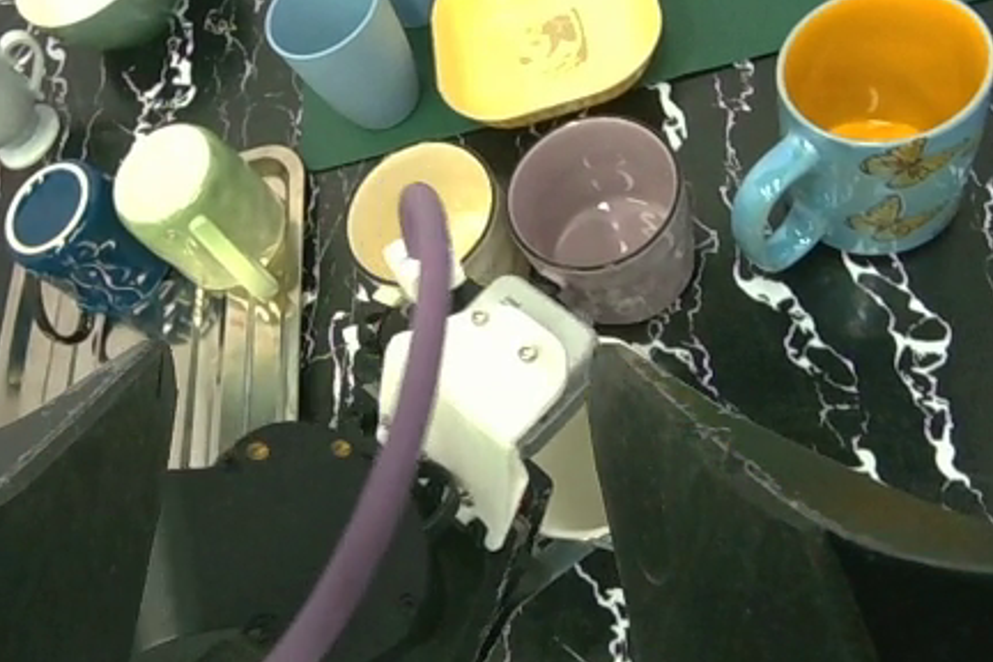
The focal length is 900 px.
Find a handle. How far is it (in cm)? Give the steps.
Pixel: (247, 272)
Edges: (194, 218), (271, 295)
Apparent span = √((271 − 194)² + (295 − 218)²) = 109 px
Real span ≈ 7.0 cm
Distance = focal length × real span ÷ apparent span = 900 × 7.0 ÷ 109 = 57.8 cm
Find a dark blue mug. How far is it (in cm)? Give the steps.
Pixel: (67, 237)
Edges: (33, 174), (129, 318)
Apparent span = √((129 − 33)² + (318 − 174)²) = 173 px
Real span ≈ 12.1 cm
Distance = focal length × real span ÷ apparent span = 900 × 12.1 ÷ 173 = 62.9 cm
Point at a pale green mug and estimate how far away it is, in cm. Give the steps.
Pixel: (189, 198)
Edges: (130, 153), (271, 259)
Apparent span = √((271 − 130)² + (259 − 153)²) = 176 px
Real span ≈ 11.6 cm
Distance = focal length × real span ÷ apparent span = 900 × 11.6 ÷ 176 = 59.3 cm
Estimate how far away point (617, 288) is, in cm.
45.4
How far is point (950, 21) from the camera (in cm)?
38.9
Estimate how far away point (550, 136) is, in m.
0.474
